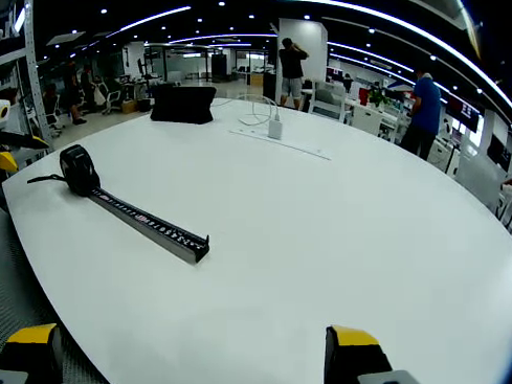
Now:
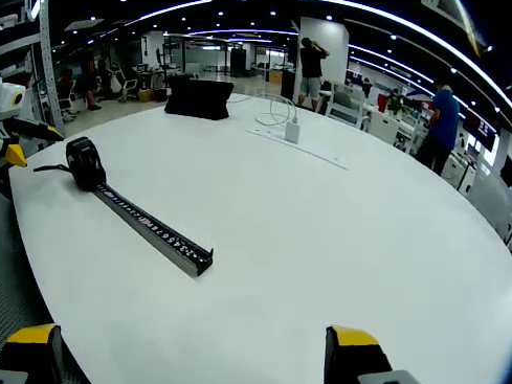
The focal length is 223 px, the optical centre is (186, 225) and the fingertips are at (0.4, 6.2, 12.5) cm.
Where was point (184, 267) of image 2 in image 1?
[182, 255]
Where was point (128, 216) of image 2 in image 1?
[125, 215]
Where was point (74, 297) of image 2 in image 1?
[77, 291]
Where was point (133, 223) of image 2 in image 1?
[130, 221]
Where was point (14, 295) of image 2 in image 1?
[15, 294]
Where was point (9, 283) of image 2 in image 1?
[11, 282]
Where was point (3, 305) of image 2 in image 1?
[6, 301]
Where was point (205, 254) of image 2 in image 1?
[202, 242]
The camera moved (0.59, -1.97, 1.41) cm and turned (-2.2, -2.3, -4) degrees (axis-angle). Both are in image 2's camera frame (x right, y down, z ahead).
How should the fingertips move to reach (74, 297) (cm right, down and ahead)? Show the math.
Same point in image 1: (77, 291)
Lens distortion: too large to triangulate
Depth by eye: about 20.9 cm
Right of the camera: about -12.0 cm
Down from the camera: about 7.7 cm
From the fingertips = (right, down, depth) - fingertips = (-12.0, 7.7, 20.9) - (0.4, 6.2, 12.5) = (-12.4, 1.5, 8.4) cm
Would closing now pinch that exact spot? no
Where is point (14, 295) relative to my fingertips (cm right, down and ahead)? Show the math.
Same point in image 1: (15, 294)
Lens distortion: too large to triangulate
Depth by eye: about 19.5 cm
Right of the camera: about -20.4 cm
Down from the camera: about 8.3 cm
From the fingertips = (right, down, depth) - fingertips = (-20.4, 8.3, 19.5) - (0.4, 6.2, 12.5) = (-20.8, 2.1, 7.0) cm
Would closing now pinch that exact spot? no
